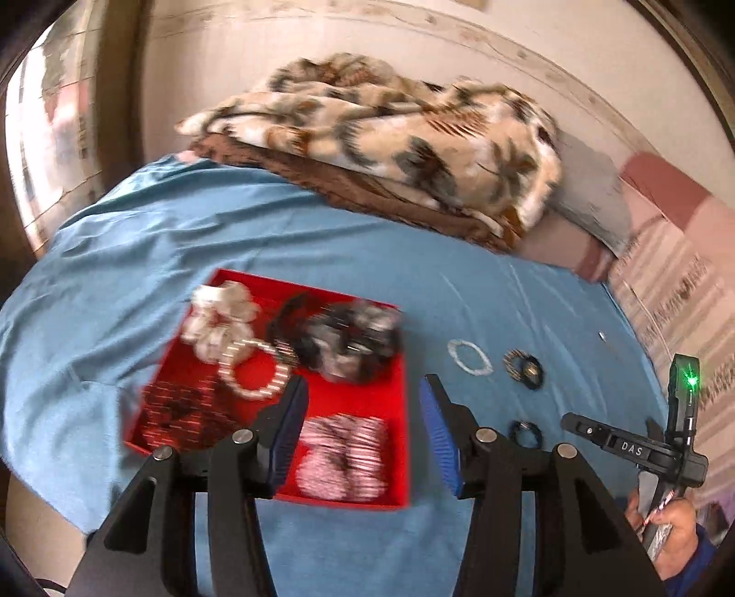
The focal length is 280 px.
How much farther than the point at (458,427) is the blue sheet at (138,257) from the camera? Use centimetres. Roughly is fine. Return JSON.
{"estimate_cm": 24}
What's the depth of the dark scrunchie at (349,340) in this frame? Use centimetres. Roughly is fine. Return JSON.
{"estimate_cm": 28}
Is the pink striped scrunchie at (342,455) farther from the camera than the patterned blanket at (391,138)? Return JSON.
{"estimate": false}
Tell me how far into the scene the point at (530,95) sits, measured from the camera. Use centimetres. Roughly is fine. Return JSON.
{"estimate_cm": 57}
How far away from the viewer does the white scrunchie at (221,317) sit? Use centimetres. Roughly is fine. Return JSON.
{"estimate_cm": 26}
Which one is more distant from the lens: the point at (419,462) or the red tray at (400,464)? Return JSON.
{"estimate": "point at (419,462)"}
